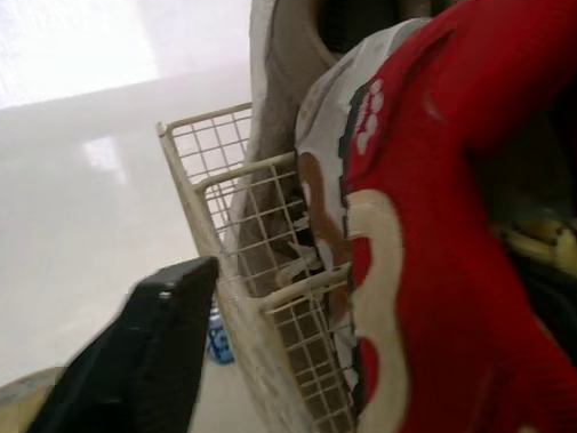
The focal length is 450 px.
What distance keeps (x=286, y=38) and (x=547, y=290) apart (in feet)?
0.53

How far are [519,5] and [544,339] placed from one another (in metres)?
0.05

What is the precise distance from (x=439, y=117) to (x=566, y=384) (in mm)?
46

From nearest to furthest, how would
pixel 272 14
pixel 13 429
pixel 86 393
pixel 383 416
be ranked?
pixel 86 393, pixel 383 416, pixel 272 14, pixel 13 429

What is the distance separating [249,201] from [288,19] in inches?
3.36

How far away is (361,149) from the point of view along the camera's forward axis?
100 mm

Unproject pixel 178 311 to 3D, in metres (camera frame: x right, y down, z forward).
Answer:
(-0.018, 0.016, 0.076)

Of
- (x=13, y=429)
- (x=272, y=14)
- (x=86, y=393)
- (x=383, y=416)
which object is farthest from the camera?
(x=13, y=429)

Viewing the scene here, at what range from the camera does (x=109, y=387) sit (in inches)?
2.40

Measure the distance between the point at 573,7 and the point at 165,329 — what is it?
0.258 ft

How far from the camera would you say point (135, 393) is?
0.06m

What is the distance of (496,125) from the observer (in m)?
0.07

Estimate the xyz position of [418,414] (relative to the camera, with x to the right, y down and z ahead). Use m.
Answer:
(0.026, 0.039, 0.085)

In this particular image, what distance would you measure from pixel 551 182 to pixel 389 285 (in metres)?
0.04

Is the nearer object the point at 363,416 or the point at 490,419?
the point at 490,419

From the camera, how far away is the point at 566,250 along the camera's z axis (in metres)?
0.08

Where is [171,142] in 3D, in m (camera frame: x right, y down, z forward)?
(-0.068, -0.043, 0.270)

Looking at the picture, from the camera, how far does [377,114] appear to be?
3.72 inches

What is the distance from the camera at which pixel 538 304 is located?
0.239 ft

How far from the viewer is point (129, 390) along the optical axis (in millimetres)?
61

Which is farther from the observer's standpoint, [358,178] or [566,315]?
[358,178]

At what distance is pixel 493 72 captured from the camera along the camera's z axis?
70 mm

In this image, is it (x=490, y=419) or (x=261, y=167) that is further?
(x=261, y=167)
